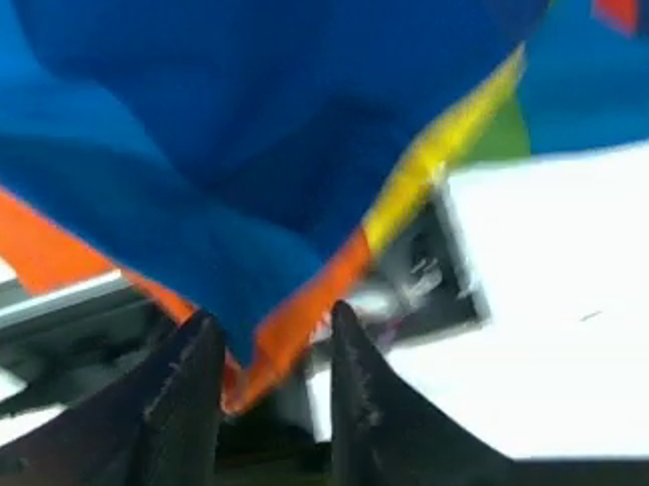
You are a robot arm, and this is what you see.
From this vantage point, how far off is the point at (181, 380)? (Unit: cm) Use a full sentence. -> The camera sees the point at (181, 380) at a depth of 10 cm.
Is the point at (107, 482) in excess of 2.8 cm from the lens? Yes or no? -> Yes.
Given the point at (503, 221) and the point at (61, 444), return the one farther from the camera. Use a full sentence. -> Of the point at (503, 221) and the point at (61, 444), the one with the larger depth is the point at (503, 221).
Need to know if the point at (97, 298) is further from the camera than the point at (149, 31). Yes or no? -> Yes.
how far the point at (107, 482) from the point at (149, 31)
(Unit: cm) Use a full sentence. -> Going straight from the point at (107, 482) to the point at (149, 31) covers 14 cm.
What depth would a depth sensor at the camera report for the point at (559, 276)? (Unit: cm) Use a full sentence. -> The z-distance from the camera to the point at (559, 276) is 34 cm.
